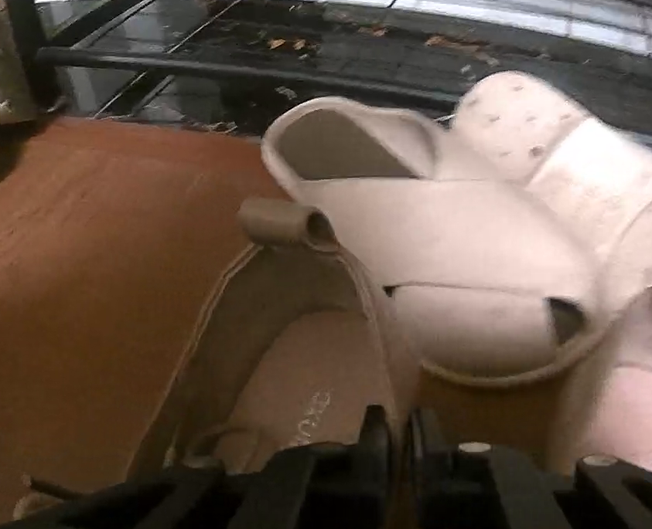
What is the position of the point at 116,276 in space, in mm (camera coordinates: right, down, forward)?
(-120, 6, 314)

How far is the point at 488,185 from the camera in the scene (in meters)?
0.24

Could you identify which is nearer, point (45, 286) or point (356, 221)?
point (356, 221)

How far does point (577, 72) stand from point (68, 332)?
44.6cm

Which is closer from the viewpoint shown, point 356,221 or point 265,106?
point 356,221

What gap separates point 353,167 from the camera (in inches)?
13.38

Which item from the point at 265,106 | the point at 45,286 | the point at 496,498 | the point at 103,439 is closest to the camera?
the point at 496,498

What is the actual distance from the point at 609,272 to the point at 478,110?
0.11m

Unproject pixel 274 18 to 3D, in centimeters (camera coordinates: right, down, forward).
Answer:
(-5.7, -25.0, 55.3)

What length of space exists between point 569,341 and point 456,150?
9.8 centimetres

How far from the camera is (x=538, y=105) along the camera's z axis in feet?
0.91

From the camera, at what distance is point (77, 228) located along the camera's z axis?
345 millimetres

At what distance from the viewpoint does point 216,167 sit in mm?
376

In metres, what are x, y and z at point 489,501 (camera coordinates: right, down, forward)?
(0.025, 0.037, 0.081)

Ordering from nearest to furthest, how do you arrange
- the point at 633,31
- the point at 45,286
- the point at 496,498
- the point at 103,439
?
the point at 496,498 → the point at 103,439 → the point at 45,286 → the point at 633,31

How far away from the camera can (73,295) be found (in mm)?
306

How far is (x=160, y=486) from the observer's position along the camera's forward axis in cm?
8.1

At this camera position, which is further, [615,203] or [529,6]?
[529,6]

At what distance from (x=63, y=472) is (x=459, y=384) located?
185 millimetres

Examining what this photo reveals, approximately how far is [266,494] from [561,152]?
0.816 feet

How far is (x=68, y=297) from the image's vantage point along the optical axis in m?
0.30

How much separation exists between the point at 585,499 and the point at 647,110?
44.2cm

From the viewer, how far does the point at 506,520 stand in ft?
0.23
